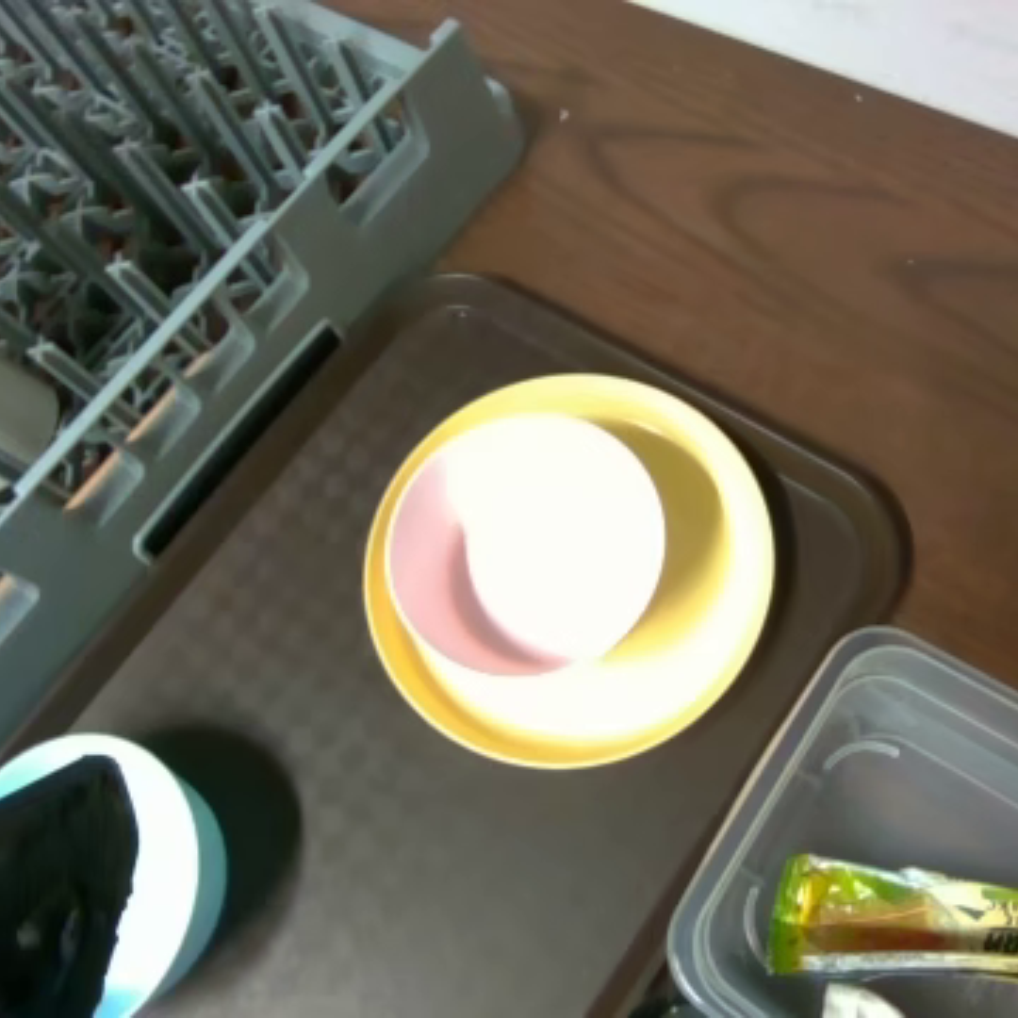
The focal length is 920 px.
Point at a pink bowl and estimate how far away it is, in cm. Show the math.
Location: (521, 550)
Endpoints: (385, 545), (663, 545)
Apparent span = 663 − 385 = 278 px
Real span ≈ 12.2 cm
Depth = focal length × real span / apparent span = 920 × 12.2 / 278 = 40.4 cm
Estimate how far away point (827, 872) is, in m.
0.35
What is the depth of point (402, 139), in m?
0.46
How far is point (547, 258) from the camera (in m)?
0.50
